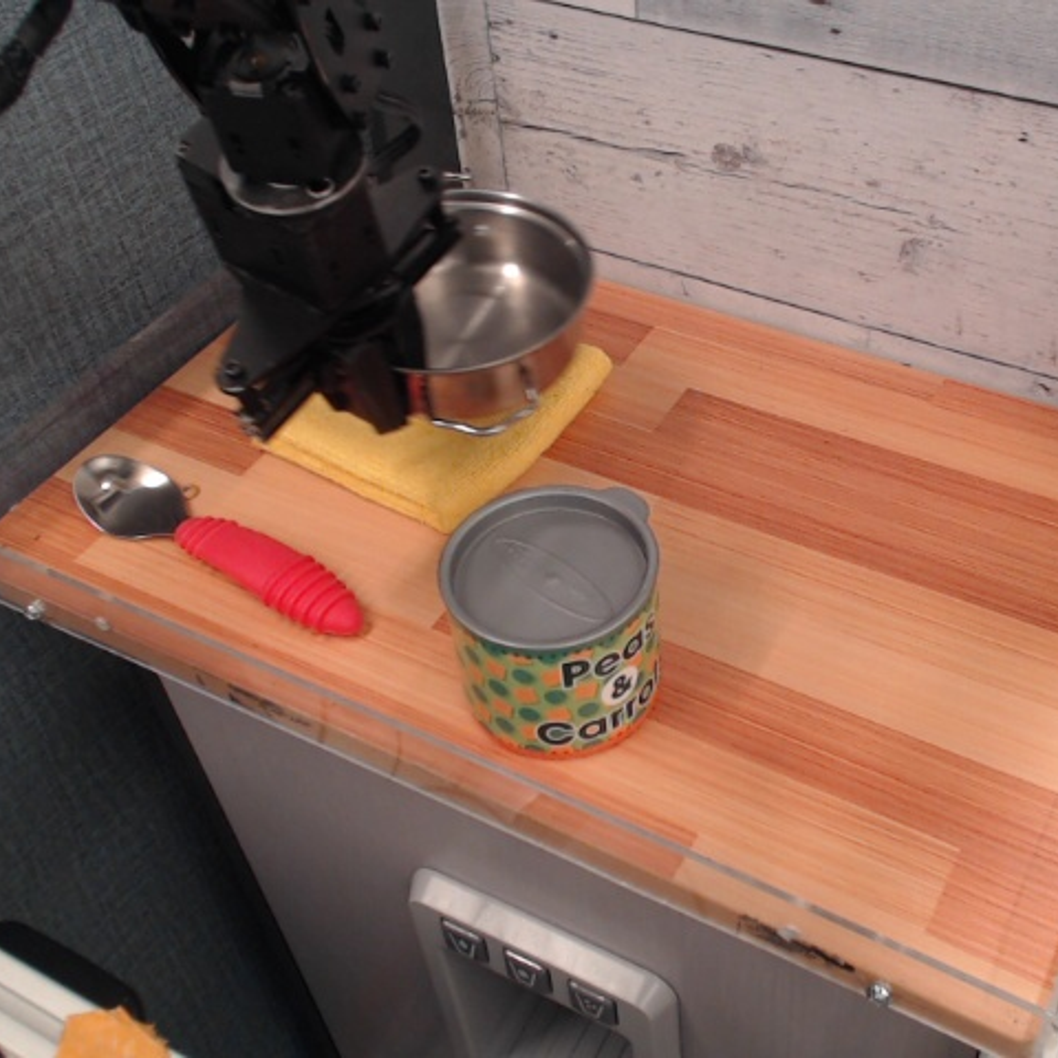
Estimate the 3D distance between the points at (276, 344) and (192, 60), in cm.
8.3
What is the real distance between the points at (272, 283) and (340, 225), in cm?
3.5
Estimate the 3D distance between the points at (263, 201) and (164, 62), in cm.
4.3
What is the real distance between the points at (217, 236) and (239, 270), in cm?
1.3
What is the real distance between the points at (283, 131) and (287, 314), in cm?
6.7
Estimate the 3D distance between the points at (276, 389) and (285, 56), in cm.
10.5
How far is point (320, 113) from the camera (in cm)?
35.6
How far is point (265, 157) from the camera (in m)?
0.362
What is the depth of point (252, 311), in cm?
40.6
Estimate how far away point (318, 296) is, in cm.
40.0
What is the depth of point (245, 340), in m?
0.400
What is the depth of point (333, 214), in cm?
38.5
